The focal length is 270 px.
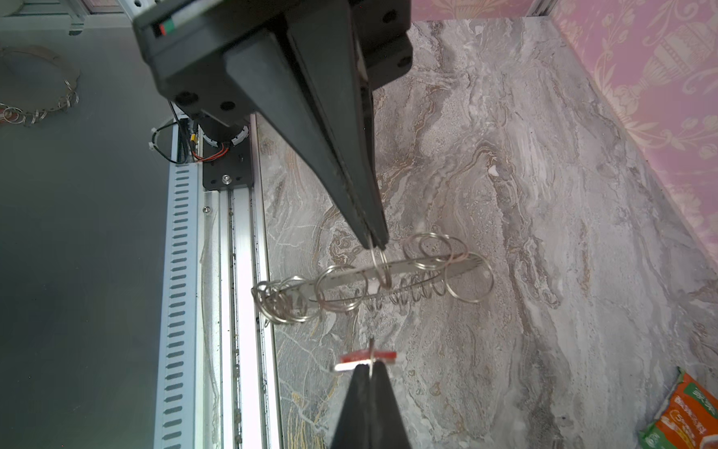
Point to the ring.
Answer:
(348,282)

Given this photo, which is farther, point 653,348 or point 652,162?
point 652,162

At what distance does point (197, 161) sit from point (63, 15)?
0.408m

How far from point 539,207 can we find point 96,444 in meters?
0.646

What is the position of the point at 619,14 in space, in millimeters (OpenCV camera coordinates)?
(539, -406, 542)

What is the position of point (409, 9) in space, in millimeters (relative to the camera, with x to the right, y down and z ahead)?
(22, -87, 116)

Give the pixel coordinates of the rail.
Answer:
(246, 343)

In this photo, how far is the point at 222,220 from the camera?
40.2cm

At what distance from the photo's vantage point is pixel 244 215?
0.407 metres

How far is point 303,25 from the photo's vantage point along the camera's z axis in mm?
87

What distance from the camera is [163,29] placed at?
0.095 meters

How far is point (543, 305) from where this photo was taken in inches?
15.38

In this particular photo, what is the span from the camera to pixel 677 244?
0.447 metres

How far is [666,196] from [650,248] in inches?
4.81

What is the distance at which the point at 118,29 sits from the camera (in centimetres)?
51.8

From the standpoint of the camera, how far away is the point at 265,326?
13.95 inches

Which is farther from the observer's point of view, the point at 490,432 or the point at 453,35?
the point at 453,35

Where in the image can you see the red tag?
[366, 355]

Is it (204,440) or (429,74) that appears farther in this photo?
(429,74)

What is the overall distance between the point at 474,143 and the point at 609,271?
0.938 ft
